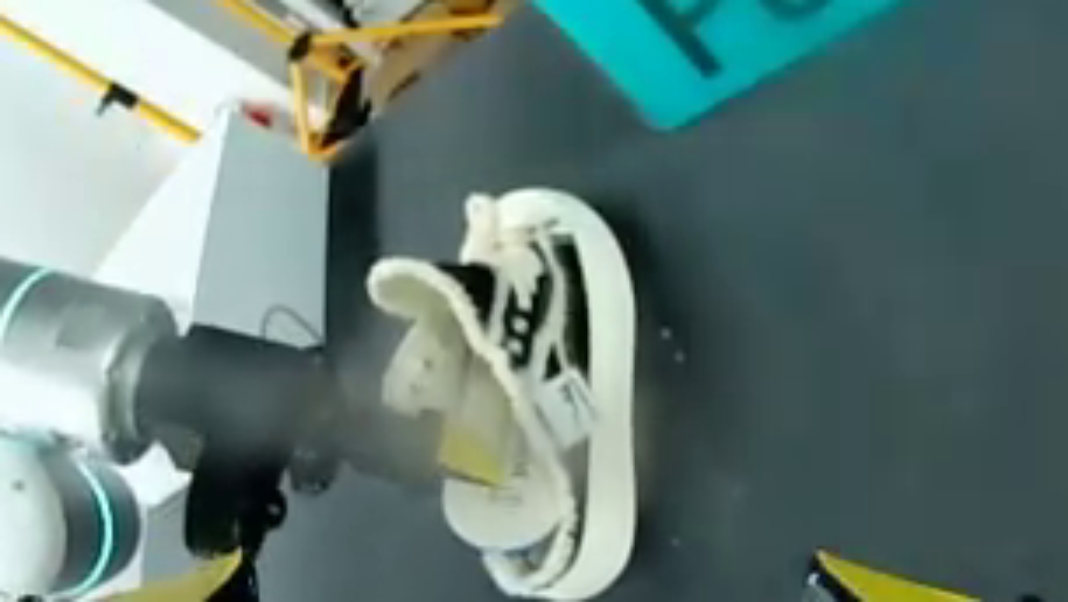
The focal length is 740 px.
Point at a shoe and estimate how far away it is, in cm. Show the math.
Position in the image: (512, 355)
Opposite edges: (385, 398), (630, 394)
Size in pixels = √((630 − 385)² + (398 − 394)²) = 245 px
Real size ≈ 13.5 cm
Depth = focal length × real size ÷ size in pixels = 740 × 13.5 ÷ 245 = 40.8 cm
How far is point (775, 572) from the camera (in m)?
0.328
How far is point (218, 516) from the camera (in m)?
0.330
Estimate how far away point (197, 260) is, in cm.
59.4
